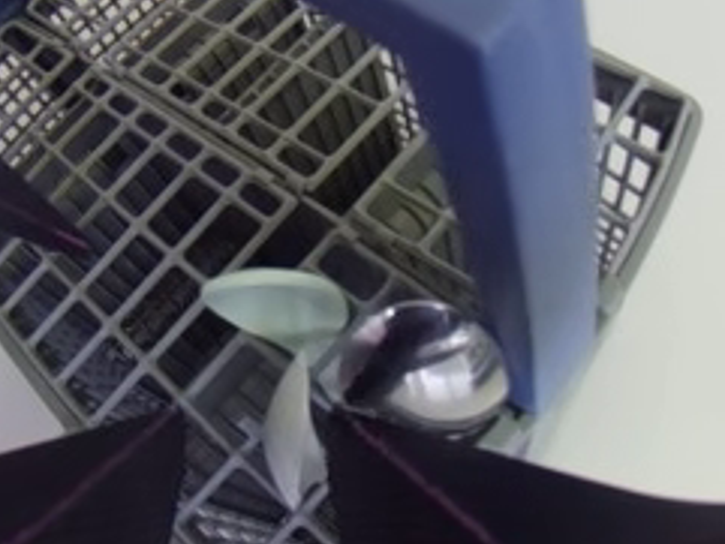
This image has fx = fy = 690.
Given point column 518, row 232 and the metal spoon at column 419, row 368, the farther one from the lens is the metal spoon at column 419, row 368.
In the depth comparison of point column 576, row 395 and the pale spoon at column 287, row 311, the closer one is the pale spoon at column 287, row 311.
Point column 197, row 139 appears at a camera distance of 0.166m.
